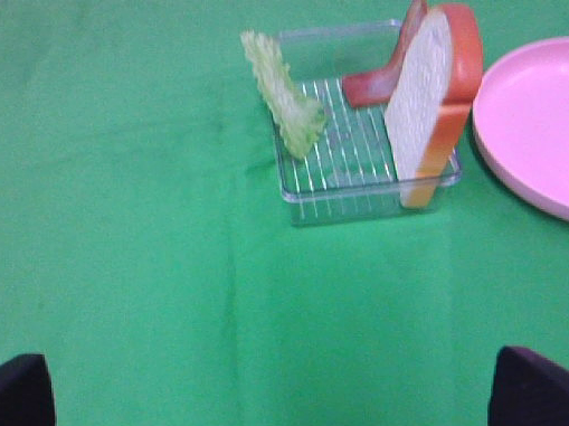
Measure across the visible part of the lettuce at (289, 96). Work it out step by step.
Actual span ≈ 10.2 cm
Edge pixels: (261, 33), (312, 144)
Span in pixels = sqrt((312 - 261)^2 + (144 - 33)^2) = 122 px
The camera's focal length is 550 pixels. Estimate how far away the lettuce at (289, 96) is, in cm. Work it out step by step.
Distance from the camera = focal length * actual span / span in pixels = 550 * 10.2 / 122 = 46.0 cm
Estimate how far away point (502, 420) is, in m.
0.117
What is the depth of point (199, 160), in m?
0.486
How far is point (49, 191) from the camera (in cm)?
47.4
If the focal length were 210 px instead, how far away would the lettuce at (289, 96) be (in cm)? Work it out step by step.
Distance from the camera = focal length * actual span / span in pixels = 210 * 10.2 / 122 = 17.6 cm
